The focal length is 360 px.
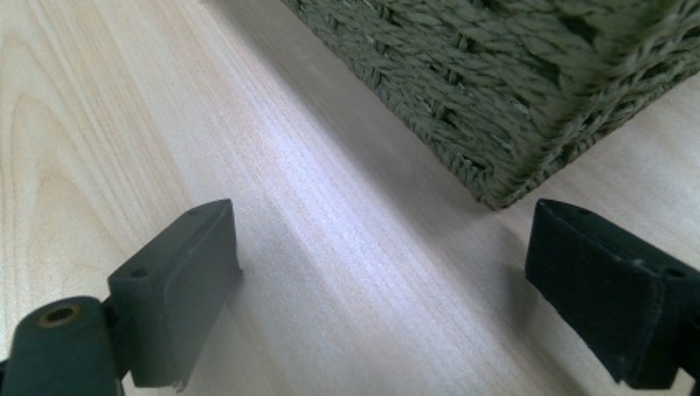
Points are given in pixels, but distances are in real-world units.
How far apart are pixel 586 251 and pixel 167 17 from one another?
176 mm

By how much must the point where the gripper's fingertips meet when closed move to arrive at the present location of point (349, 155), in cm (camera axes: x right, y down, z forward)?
(-0.9, -2.0, 0.6)

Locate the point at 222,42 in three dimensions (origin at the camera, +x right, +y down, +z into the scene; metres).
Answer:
(-0.052, -0.064, 0.147)

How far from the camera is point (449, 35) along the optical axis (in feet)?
0.272

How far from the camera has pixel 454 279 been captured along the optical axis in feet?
0.323

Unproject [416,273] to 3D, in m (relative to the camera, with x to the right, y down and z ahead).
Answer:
(0.019, 0.021, 0.100)

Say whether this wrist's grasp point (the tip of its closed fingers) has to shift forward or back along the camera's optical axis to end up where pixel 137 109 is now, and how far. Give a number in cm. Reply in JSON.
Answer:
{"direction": "forward", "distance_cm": 1.8}

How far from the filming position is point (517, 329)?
3.62 inches

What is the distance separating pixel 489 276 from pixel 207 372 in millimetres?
78

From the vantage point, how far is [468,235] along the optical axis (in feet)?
0.343

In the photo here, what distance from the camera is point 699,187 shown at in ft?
0.358

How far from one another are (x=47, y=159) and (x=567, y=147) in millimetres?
162

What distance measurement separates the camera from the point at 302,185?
114mm

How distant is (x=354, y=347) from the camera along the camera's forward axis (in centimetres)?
9.1

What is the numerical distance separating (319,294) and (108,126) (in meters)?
0.098

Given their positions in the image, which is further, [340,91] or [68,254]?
[340,91]

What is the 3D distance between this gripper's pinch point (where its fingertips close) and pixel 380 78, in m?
0.048

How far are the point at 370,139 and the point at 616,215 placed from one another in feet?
0.255

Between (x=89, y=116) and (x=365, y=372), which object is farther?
(x=89, y=116)

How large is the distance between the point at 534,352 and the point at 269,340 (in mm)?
67

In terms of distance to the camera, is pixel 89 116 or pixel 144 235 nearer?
pixel 144 235

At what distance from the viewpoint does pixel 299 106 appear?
129 millimetres

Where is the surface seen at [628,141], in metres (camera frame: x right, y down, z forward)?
(0.092, -0.019, 0.117)

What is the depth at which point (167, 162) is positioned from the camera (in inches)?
4.70

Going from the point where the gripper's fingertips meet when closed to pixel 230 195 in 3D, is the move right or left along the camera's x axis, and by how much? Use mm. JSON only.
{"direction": "left", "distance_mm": 46}
